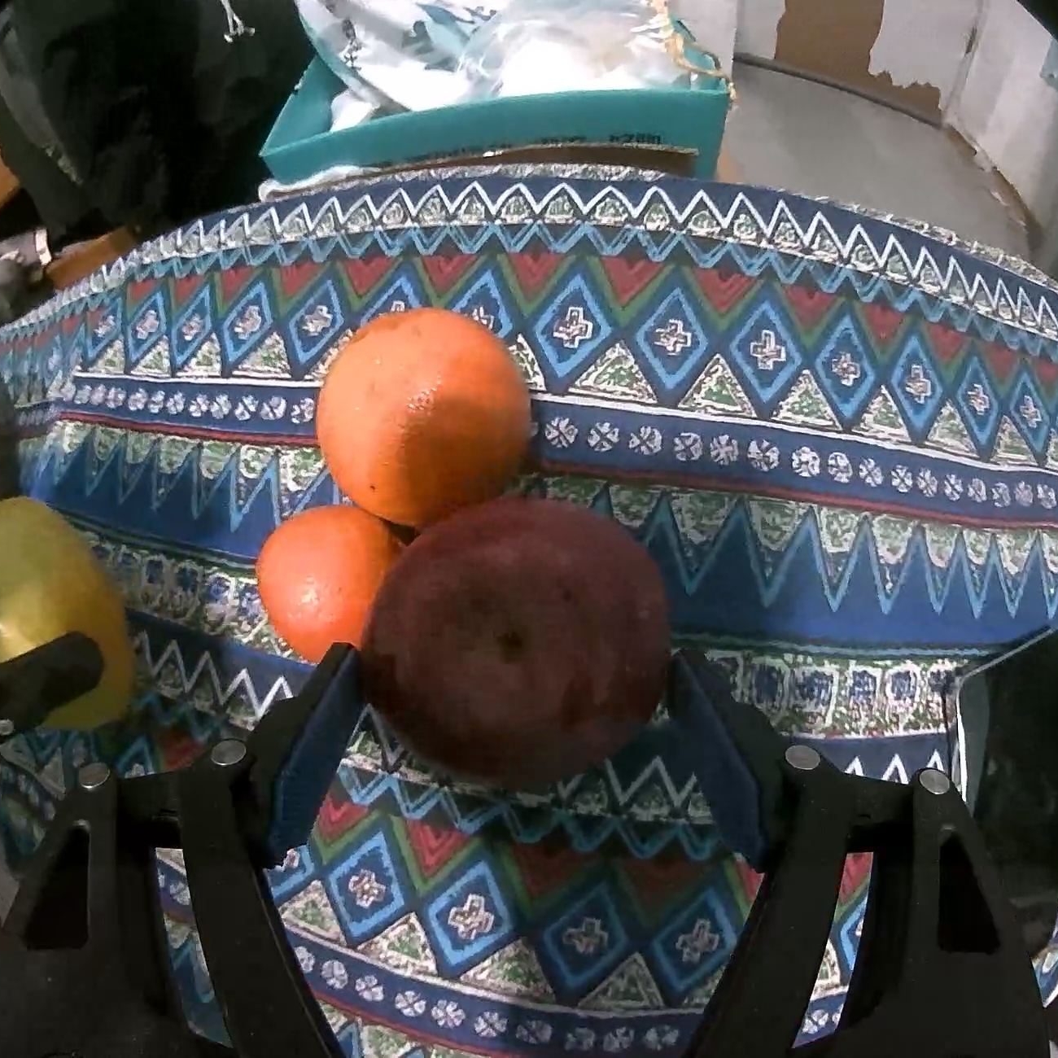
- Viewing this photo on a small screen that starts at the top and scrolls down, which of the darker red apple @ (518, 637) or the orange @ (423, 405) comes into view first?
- the orange
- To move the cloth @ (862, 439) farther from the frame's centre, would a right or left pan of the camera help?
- left
